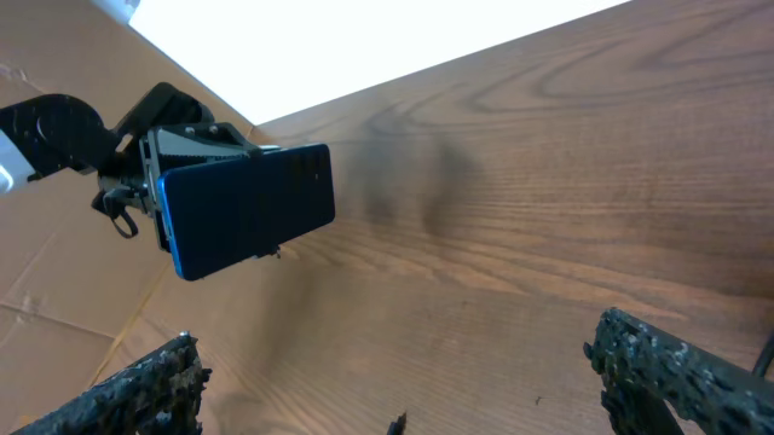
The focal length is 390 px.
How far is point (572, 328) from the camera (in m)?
0.29
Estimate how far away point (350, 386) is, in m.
0.39
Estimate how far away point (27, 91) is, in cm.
74.2
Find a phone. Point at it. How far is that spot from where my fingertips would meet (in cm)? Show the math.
Where the fingertips would meet: pixel (382, 359), depth ≈ 9.5 cm
Phone: pixel (243, 203), depth ≈ 26.6 cm
Ahead = object depth − fingertip depth = 26.6 − 9.5 = 17.1 cm
Right of the fingertips ≈ -9.5 cm
Down from the fingertips ≈ -4.3 cm
Total distance = √(ahead² + right² + down²) = √(17.1² + (-9.5)² + (-4.3)²) = 20.0 cm
